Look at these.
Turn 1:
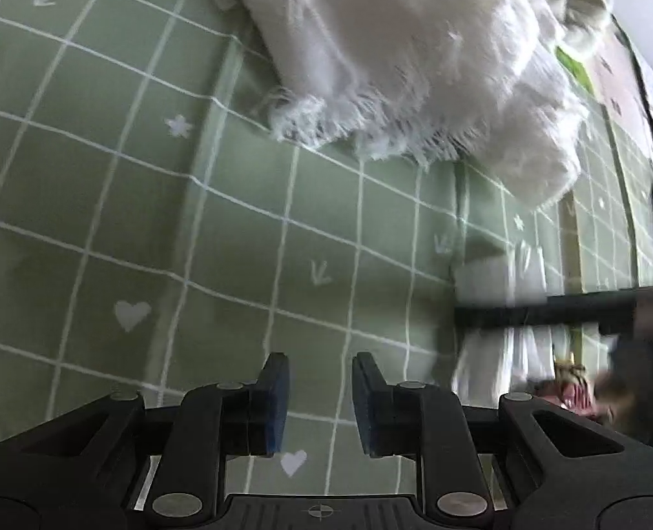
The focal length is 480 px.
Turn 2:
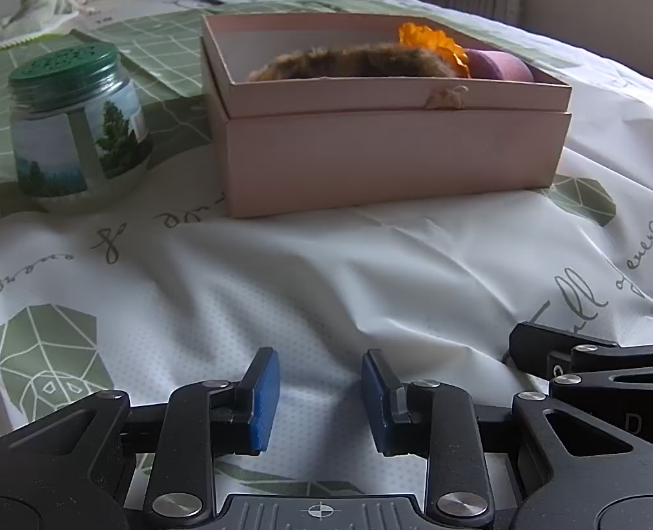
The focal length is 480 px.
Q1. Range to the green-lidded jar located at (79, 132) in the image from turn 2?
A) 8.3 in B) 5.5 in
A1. A) 8.3 in

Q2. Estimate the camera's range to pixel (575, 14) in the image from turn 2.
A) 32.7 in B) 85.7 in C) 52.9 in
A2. C) 52.9 in

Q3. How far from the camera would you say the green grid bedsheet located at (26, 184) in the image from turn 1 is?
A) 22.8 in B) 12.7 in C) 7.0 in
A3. C) 7.0 in

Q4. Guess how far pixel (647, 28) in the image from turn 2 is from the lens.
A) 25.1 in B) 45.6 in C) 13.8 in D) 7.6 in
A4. B) 45.6 in

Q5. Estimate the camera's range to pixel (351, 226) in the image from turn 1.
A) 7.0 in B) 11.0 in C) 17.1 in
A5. B) 11.0 in

